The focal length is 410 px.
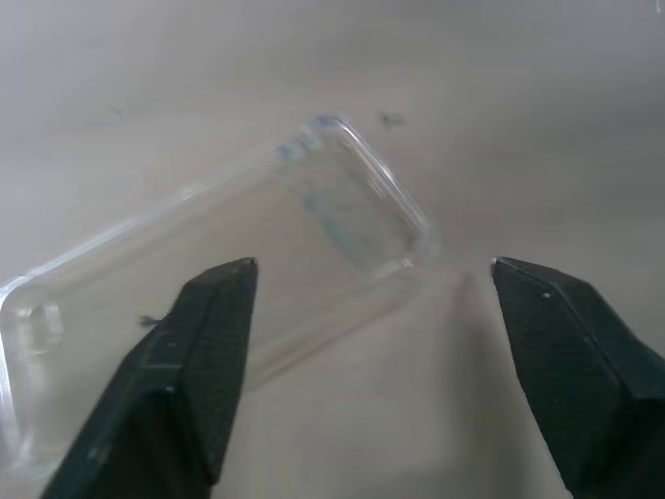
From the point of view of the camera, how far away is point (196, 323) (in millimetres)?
66

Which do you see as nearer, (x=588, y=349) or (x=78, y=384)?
(x=588, y=349)

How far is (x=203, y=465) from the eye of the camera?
66 mm

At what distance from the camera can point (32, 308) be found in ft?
0.40

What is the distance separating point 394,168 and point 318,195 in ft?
0.09

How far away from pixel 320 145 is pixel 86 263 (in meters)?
0.08

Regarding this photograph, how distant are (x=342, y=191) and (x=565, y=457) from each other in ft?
0.29

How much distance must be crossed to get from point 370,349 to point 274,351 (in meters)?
0.03

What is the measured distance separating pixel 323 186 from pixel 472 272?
2.07 inches

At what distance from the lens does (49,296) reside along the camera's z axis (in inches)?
4.86

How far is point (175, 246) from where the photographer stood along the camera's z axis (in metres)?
0.13

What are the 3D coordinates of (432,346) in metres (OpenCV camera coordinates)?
(0.026, 0.025, 0.106)

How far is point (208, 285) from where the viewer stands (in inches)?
3.06

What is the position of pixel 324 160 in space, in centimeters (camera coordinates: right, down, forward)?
(-0.3, -3.0, 13.6)

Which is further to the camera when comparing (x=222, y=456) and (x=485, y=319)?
(x=485, y=319)

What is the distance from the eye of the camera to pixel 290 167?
0.14 metres

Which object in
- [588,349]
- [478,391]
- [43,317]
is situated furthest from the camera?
[43,317]

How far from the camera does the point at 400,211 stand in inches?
4.93

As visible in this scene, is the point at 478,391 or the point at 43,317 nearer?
the point at 478,391

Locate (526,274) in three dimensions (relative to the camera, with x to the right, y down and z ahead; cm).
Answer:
(4.0, 0.5, 8.4)

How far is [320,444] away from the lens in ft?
0.32

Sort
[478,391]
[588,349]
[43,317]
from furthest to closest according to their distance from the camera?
[43,317] → [478,391] → [588,349]

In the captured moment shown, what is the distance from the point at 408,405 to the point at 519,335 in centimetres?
3.2
